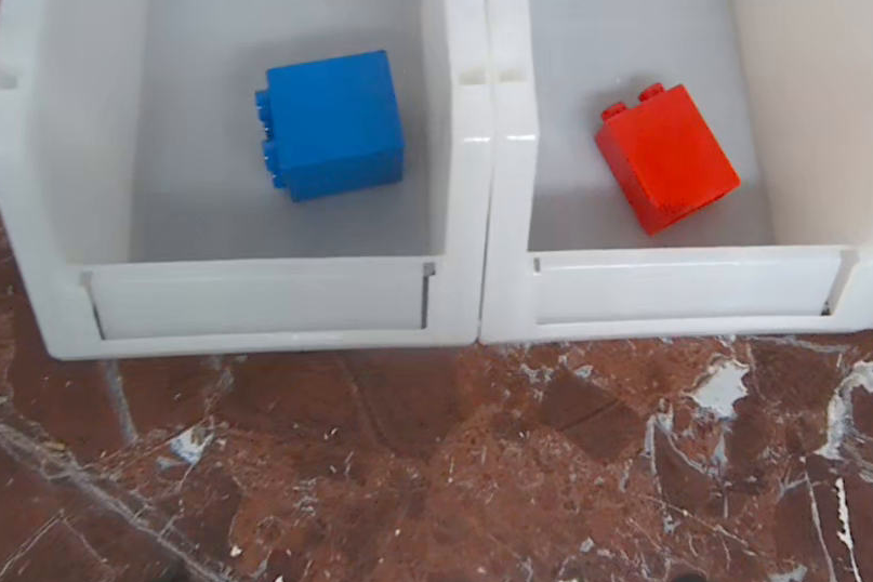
1. If you trim the photo inward from its right edge, which gets cut off first, the red lego at column 671, row 167 or the blue brick at column 325, row 108?
The red lego.
2. Does the red lego at column 671, row 167 appear somewhere other than left of the photo's centre?
Yes.
